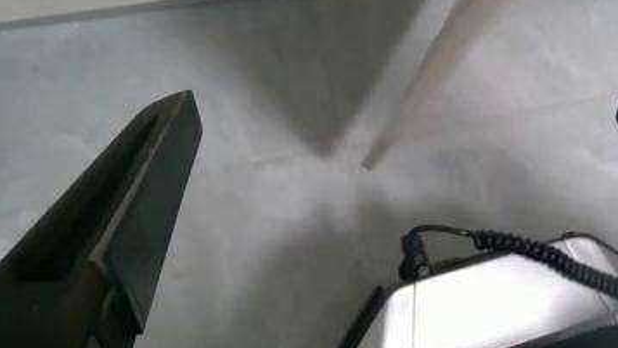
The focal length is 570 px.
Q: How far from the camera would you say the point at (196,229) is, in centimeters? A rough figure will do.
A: The camera is 78cm from the point at (196,229).
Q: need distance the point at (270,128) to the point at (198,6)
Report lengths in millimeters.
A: It comes to 212mm.
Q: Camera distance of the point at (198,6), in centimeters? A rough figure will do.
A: It's 84cm away.
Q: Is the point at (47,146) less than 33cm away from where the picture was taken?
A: nope
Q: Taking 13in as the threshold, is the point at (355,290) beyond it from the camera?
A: yep
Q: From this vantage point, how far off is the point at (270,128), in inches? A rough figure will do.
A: The camera is 32in from the point at (270,128).
